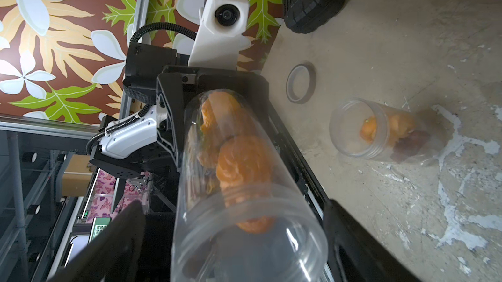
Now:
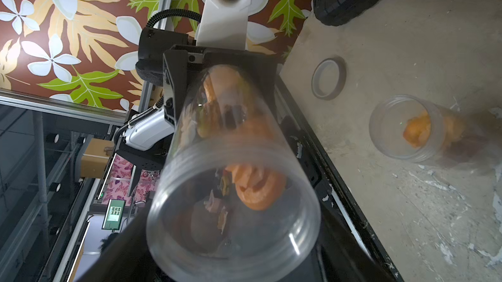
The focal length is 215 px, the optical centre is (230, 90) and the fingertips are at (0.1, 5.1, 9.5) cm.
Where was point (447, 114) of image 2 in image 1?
[392, 114]
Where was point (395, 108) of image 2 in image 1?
[350, 110]
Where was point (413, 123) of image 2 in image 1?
[368, 122]
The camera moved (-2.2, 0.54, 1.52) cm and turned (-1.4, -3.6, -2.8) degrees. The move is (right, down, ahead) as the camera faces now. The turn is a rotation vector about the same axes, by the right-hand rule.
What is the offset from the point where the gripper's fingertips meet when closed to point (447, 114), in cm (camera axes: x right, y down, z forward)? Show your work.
Match in image 1: (392, 114)
Lens distortion: small
With the camera's turn undone = (392, 114) rotated by (1.4, 3.6, 2.8) degrees = (412, 118)
Disparity in x = 412 - 447 = -35 px
Pixels from centre = 412 - 230 = 182 px
Depth = (focal length * move right - pixels from centre * move ahead) / disparity = (215 * (-2.2) - 182 * 1.52) / (-35) = (-473 - 276.64) / (-35) = -749.64 / (-35) = 21.4 cm
Right of the camera ≈ 21.6 cm
Down from the camera ≈ 2.2 cm
From the fingertips = (right, down, depth) - fingertips = (21.6, 2.2, 21.4) - (0.1, 5.1, 9.5) = (21.5, -2.9, 11.9) cm
Between the fingers? no
